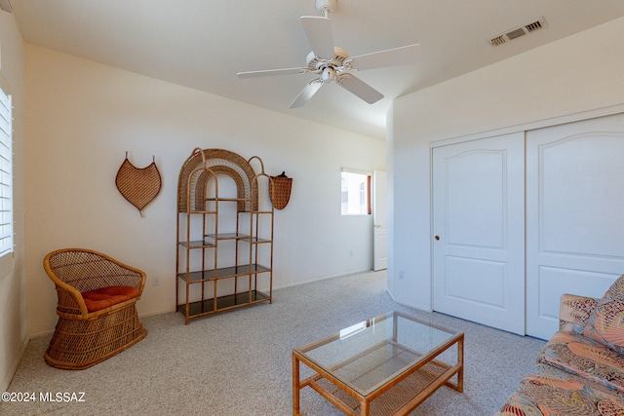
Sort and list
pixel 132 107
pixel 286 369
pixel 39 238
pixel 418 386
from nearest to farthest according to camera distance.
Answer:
pixel 418 386 < pixel 286 369 < pixel 39 238 < pixel 132 107

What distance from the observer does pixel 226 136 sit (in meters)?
3.74

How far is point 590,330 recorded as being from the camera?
1.63m

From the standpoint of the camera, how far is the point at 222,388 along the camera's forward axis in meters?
1.90

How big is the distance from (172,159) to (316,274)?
2768 millimetres

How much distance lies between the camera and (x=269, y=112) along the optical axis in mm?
4137

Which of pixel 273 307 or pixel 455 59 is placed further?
pixel 273 307

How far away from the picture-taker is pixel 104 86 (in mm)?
2895

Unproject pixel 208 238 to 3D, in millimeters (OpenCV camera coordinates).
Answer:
(-1356, 395, 3658)

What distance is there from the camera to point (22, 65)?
246cm

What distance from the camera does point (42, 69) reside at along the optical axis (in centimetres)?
260

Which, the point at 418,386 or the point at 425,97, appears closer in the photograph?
the point at 418,386

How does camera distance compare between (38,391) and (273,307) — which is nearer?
(38,391)

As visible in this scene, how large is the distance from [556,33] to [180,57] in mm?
3347

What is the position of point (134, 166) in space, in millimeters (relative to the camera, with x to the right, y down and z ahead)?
(-1943, -458, 3059)

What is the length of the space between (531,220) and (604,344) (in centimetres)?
137

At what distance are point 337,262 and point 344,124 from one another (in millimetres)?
2402

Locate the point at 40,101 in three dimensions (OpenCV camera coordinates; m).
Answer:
(-2.52, -0.98, 2.60)

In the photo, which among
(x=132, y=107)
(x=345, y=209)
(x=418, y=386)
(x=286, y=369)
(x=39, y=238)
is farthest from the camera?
(x=345, y=209)

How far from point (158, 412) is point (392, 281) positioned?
2999 millimetres

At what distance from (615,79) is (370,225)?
3.85 m

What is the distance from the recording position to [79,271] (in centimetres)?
264

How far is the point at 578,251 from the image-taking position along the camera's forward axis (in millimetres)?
2402
